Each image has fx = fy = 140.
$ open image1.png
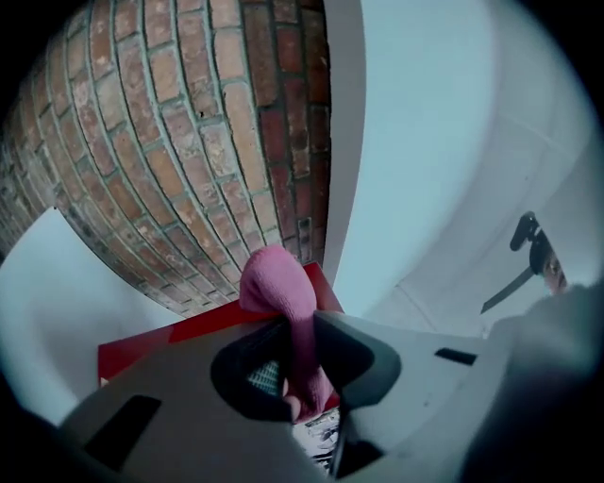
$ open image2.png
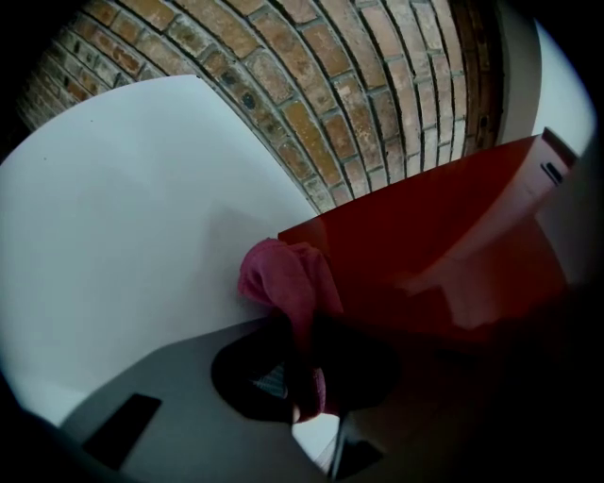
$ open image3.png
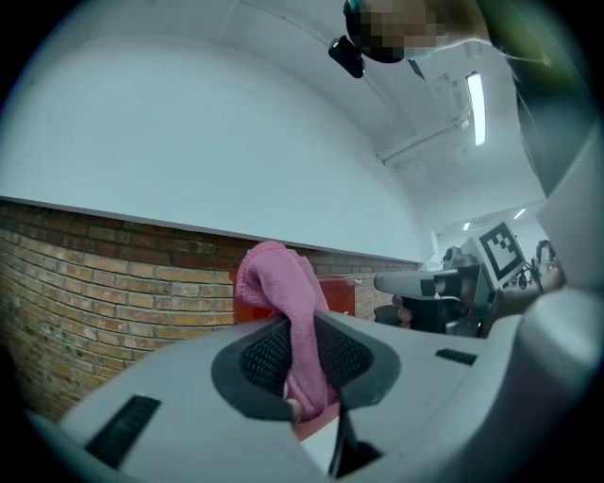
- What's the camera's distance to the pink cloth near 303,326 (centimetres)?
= 9.7
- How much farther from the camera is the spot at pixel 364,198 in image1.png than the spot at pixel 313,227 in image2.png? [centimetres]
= 13.0
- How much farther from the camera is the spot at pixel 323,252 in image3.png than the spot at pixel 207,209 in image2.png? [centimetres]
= 78.8
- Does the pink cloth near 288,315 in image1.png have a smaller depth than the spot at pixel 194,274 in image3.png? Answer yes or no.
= yes
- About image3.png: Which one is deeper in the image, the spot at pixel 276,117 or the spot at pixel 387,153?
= spot at pixel 387,153
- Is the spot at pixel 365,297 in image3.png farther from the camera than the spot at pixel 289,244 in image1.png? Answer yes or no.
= yes
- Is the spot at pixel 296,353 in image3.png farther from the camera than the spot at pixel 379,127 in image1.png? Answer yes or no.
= no
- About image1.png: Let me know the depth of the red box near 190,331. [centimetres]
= 15.7
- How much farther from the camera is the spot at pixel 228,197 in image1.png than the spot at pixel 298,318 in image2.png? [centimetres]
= 20.5
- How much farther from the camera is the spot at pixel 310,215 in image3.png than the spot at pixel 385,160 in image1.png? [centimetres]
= 47.0
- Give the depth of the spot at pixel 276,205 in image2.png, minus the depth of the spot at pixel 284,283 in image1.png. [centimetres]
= 15.1
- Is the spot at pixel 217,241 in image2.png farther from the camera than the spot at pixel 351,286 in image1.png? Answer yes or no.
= no
